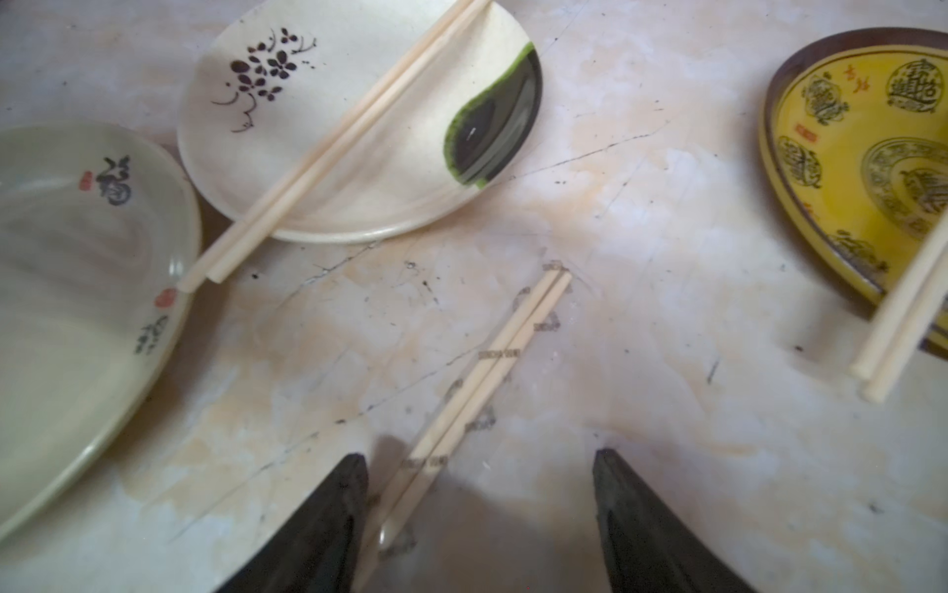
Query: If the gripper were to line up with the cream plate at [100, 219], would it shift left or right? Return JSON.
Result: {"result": "left"}
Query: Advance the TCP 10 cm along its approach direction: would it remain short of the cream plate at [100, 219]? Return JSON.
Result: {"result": false}
